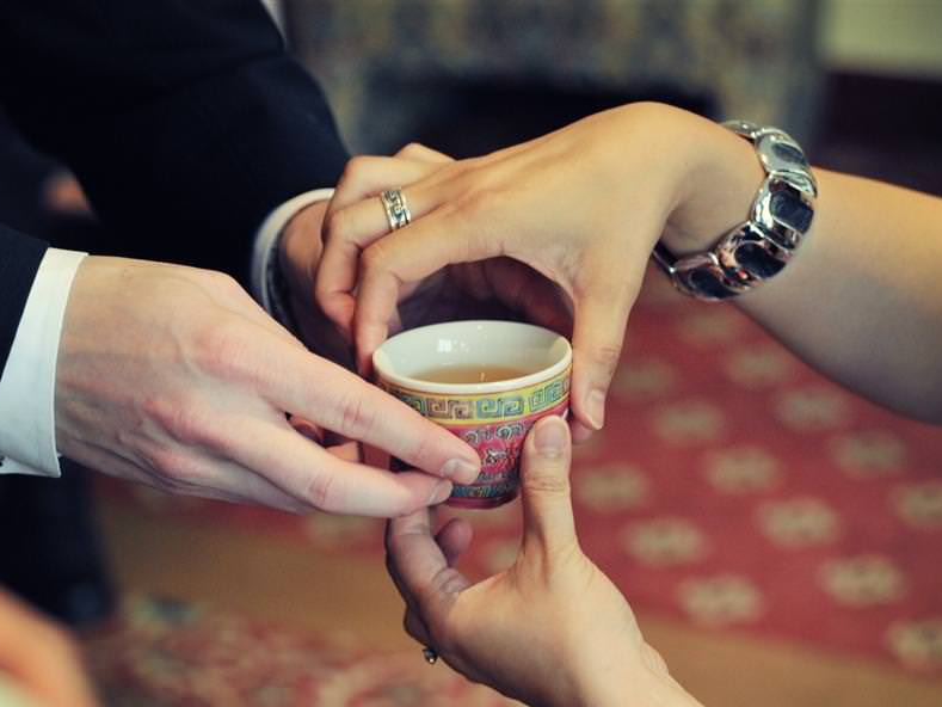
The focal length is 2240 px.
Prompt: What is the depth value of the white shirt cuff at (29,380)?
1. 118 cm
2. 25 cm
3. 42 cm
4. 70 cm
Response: 4

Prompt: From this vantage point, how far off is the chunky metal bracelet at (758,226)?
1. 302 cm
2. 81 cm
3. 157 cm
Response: 2

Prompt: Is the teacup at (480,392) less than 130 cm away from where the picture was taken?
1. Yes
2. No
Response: 1

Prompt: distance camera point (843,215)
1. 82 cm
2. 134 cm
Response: 1

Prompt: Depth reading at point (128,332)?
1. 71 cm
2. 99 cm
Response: 1

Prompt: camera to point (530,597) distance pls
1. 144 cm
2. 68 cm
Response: 2

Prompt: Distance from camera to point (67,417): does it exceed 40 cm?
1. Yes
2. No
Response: 1

